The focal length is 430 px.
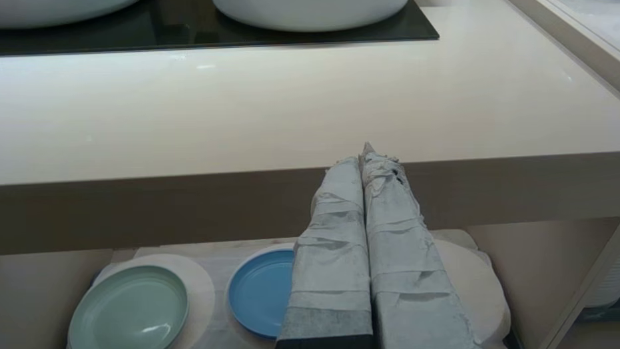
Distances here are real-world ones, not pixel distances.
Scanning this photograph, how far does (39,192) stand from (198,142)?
0.14 m

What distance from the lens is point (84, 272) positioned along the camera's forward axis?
2.717ft

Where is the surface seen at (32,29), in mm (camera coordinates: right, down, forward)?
(-408, -213, 648)

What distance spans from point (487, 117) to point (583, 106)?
0.11 m

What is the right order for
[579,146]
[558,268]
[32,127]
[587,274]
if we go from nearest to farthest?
[579,146], [32,127], [587,274], [558,268]

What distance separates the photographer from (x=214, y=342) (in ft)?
2.30

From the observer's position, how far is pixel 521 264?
0.71 m

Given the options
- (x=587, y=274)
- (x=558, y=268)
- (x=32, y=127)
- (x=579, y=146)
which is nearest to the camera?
(x=579, y=146)

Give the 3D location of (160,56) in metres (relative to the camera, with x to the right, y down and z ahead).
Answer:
(-0.195, -0.153, 0.570)

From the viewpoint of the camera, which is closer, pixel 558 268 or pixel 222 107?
pixel 222 107

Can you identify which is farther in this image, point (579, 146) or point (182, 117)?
point (182, 117)

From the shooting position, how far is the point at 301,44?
1.941ft

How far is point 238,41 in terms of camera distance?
0.60 meters

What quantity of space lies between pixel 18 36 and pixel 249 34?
0.34 meters

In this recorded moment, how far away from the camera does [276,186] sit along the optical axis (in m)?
0.39

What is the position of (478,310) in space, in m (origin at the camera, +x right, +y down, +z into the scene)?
(0.292, 0.237, 0.720)

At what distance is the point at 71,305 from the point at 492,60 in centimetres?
80.3

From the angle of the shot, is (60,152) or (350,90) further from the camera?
(350,90)

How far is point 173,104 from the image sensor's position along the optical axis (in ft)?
1.56

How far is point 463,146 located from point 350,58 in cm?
21.6

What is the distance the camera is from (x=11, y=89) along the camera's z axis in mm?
511

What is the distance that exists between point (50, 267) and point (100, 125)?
40.9cm

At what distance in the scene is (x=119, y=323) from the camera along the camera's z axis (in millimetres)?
726
